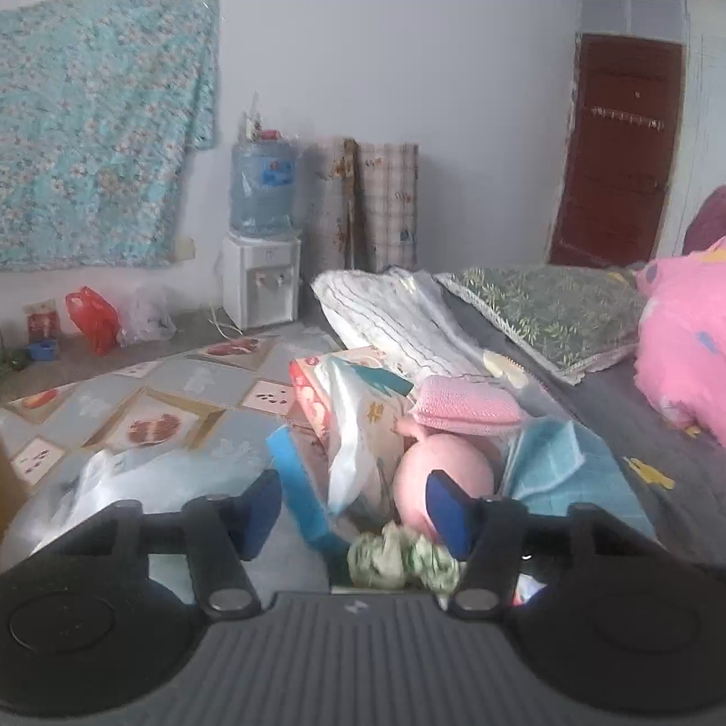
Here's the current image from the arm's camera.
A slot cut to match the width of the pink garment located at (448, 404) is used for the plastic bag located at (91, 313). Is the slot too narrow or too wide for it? Too narrow
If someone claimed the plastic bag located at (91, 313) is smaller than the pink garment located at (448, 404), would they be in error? Yes
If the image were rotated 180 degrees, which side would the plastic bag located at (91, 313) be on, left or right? Right
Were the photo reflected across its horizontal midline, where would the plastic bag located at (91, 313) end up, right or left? Left
